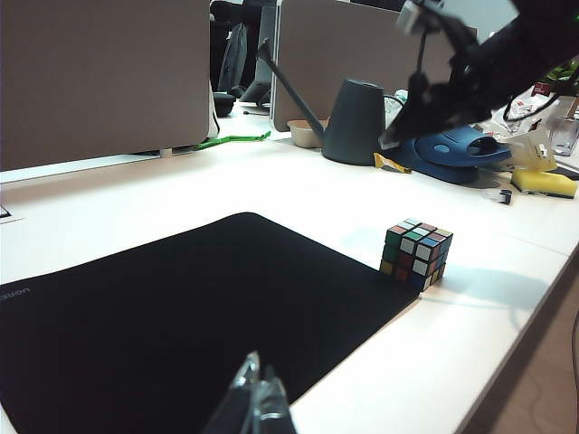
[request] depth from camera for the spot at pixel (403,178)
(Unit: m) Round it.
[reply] The camera is 0.86 meters from the spot at pixel (403,178).
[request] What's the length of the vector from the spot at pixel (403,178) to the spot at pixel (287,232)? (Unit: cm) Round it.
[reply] Close to 39 centimeters.
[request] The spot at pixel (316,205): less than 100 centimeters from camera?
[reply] yes
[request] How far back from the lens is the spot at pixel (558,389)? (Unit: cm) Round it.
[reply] It's 109 centimeters away.
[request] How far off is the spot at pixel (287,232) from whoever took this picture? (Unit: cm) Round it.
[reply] About 56 centimeters from the camera.
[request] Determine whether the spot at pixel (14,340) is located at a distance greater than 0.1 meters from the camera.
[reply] yes
